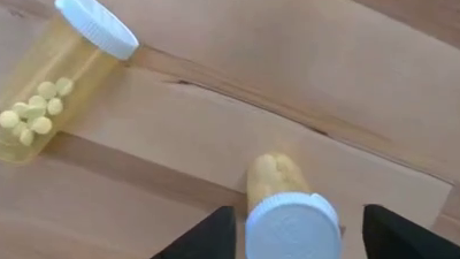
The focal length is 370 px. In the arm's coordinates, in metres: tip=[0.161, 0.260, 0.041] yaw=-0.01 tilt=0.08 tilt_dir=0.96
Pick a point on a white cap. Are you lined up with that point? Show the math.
White cap: pixel (85, 13)
Going straight down, the gripper lands at: (306, 219)
Gap right in the image ≈ -0.068 m
Gap up in the image ≈ 0.058 m
Image right, in the arm's axes = (cos(yaw), sin(yaw)) = (cos(-0.01), sin(-0.01)) = (1.000, -0.010)
Image up, in the arm's axes = (-sin(yaw), cos(yaw)) = (0.010, 1.000)
Move = gap right × image right + gap up × image up = -0.068 × (1.000, -0.010) + 0.058 × (0.010, 1.000) = (-0.067, 0.059) m
Goal = tip + move = (0.161, 0.260) + (-0.067, 0.059) = (0.094, 0.319) m
Length of the move = √((-0.067)² + 0.059²) = 0.089 m
Lined up (within 0.02 m)? 0.089 ≥ 0.02, so no
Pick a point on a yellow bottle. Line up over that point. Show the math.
Yellow bottle: pixel (37, 93)
Going straight down, the gripper lands at: (306, 219)
Gap right in the image ≈ -0.098 m
Gap up in the image ≈ 0.031 m
Image right, in the arm's axes = (cos(yaw), sin(yaw)) = (cos(-0.01), sin(-0.01)) = (1.000, -0.010)
Image up, in the arm's axes = (-sin(yaw), cos(yaw)) = (0.010, 1.000)
Move = gap right × image right + gap up × image up = -0.098 × (1.000, -0.010) + 0.031 × (0.010, 1.000) = (-0.098, 0.032) m
Goal = tip + move = (0.161, 0.260) + (-0.098, 0.032) = (0.063, 0.292) m
Length of the move = √((-0.098)² + 0.032²) = 0.103 m
Lined up to begin with (within 0.02 m)? 0.103 ≥ 0.02, so no
